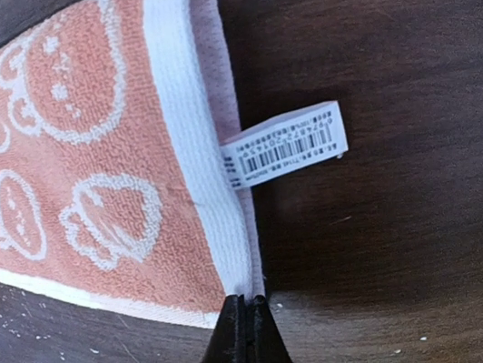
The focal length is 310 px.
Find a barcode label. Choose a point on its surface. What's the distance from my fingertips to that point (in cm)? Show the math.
Where the fingertips would meet: pixel (246, 308), depth ~ 9.2 cm
Barcode label: pixel (284, 145), depth ~ 8.3 cm
Forward = object depth - fingertip depth = 8.3 - 9.2 = -0.9 cm
Right of the fingertips ~ 1.0 cm
Down from the fingertips ~ -5.4 cm
Straight-line distance = sqrt(forward**2 + right**2 + down**2) = sqrt((-0.9)**2 + 1.0**2 + (-5.4)**2) = 5.6 cm
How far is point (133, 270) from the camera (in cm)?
10.6
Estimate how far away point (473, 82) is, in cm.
7.4
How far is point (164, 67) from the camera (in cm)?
7.9
